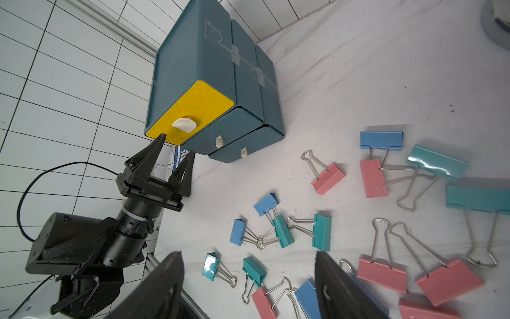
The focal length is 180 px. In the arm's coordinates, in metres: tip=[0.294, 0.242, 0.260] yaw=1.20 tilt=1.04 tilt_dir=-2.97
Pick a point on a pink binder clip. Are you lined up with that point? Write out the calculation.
Pink binder clip: at (376, 273)
Where the gripper would land if lowered vertically: (357, 245)
Error right in the picture ≈ 0.018 m
Error up in the picture ≈ -0.030 m
Picture right, in the arm's axes = (cos(yaw), sin(yaw)) = (cos(1.20), sin(1.20)) = (0.362, 0.932)
Picture up, in the arm's axes = (-sin(yaw), cos(yaw)) = (-0.932, 0.362)
Move = error right · picture right + error up · picture up = 0.018 · (0.362, 0.932) + (-0.030) · (-0.932, 0.362) = (0.034, 0.006) m
New position = tip + move = (0.294, 0.242) + (0.034, 0.006) = (0.328, 0.248) m
Length of the move = √(0.034² + 0.006²) = 0.035 m
Lined up (within 0.02 m)? 0.035 ≥ 0.02, so no
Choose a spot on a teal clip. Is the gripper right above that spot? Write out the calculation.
Teal clip: at (321, 233)
Where the gripper would land if lowered vertically: (357, 245)
Error right in the picture ≈ -0.046 m
Error up in the picture ≈ 0.015 m
Picture right, in the arm's axes = (cos(yaw), sin(yaw)) = (cos(1.20), sin(1.20)) = (0.362, 0.932)
Picture up, in the arm's axes = (-sin(yaw), cos(yaw)) = (-0.932, 0.362)
Move = error right · picture right + error up · picture up = -0.046 · (0.362, 0.932) + 0.015 · (-0.932, 0.362) = (-0.031, -0.037) m
New position = tip + move = (0.294, 0.242) + (-0.031, -0.037) = (0.263, 0.205) m
Length of the move = √((-0.031)² + (-0.037)²) = 0.048 m
Lined up (within 0.02 m)? 0.048 ≥ 0.02, so no
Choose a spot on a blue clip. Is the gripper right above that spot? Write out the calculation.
Blue clip: at (305, 294)
Where the gripper would land if lowered vertically: (357, 245)
Error right in the picture ≈ -0.084 m
Error up in the picture ≈ -0.069 m
Picture right, in the arm's axes = (cos(yaw), sin(yaw)) = (cos(1.20), sin(1.20)) = (0.362, 0.932)
Picture up, in the arm's axes = (-sin(yaw), cos(yaw)) = (-0.932, 0.362)
Move = error right · picture right + error up · picture up = -0.084 · (0.362, 0.932) + (-0.069) · (-0.932, 0.362) = (0.034, -0.103) m
New position = tip + move = (0.294, 0.242) + (0.034, -0.103) = (0.328, 0.139) m
Length of the move = √(0.034² + (-0.103)²) = 0.108 m
Lined up (within 0.02 m)? 0.108 ≥ 0.02, so no
